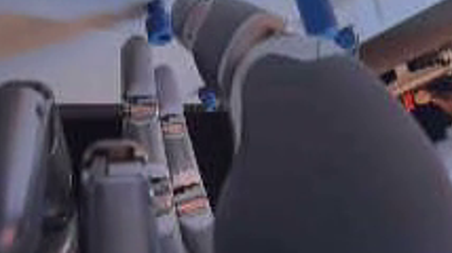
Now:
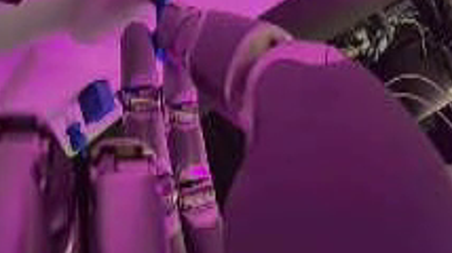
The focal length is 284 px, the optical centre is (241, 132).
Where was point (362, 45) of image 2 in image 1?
[448, 65]
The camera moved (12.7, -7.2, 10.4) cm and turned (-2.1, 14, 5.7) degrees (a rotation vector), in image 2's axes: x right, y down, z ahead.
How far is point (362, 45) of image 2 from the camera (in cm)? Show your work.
Same point in image 1: (448, 65)
Lens distortion: too large to triangulate
Depth: about 148.6 cm
